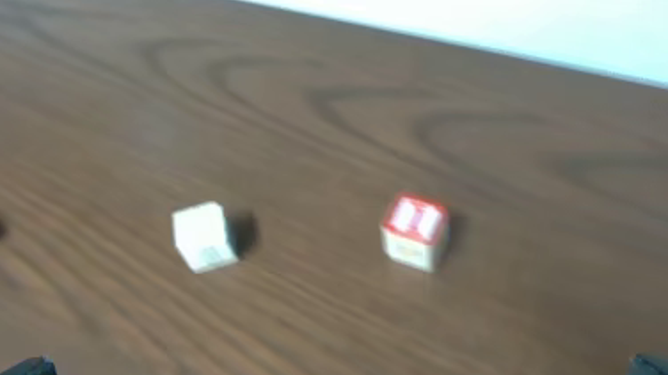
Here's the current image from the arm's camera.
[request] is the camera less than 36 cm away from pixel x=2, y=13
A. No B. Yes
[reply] A
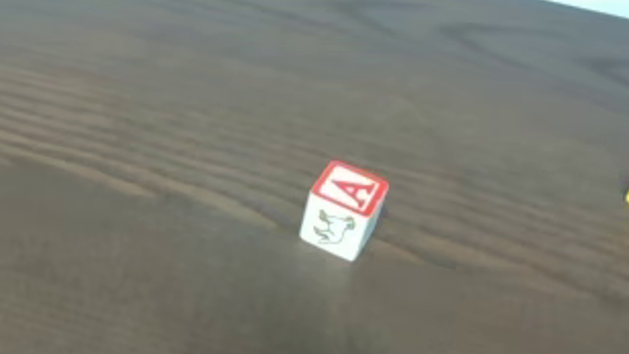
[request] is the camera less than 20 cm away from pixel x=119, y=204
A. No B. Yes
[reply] A
